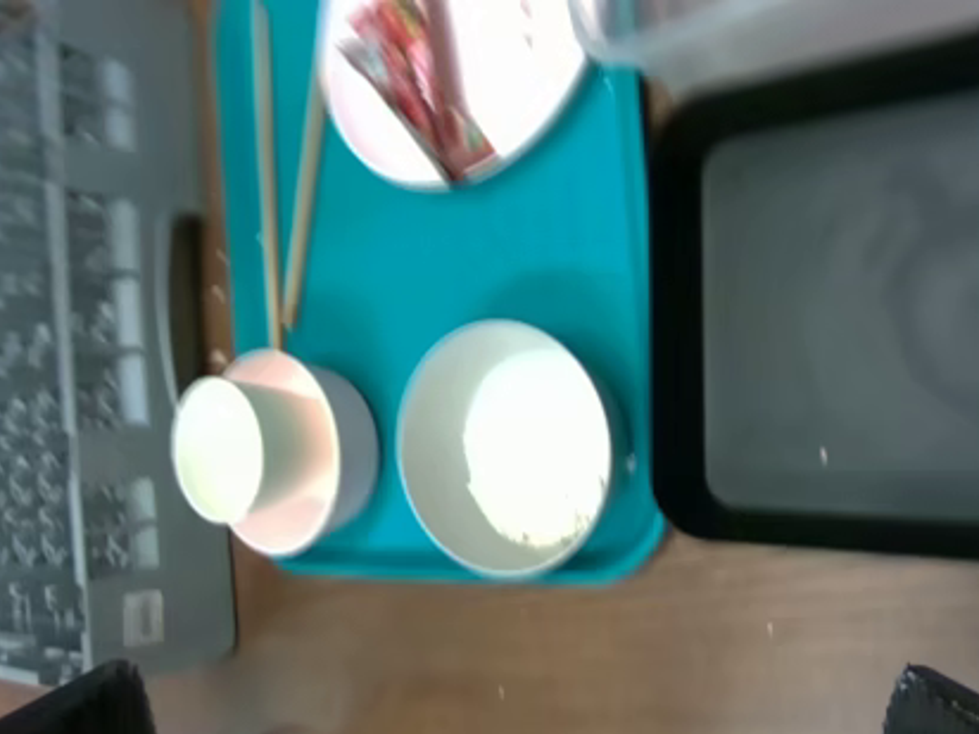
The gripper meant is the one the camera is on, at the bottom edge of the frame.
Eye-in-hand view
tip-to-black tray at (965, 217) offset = Right 174mm / up 21mm / forward 233mm
